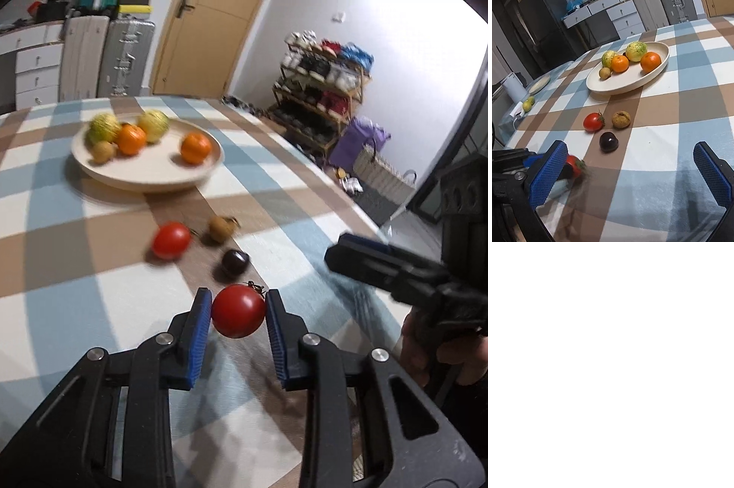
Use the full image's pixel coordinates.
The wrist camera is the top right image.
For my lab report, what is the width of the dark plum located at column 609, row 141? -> 0.026m.
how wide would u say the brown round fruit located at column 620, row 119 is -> 0.028m.
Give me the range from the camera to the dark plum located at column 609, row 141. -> 0.196m.
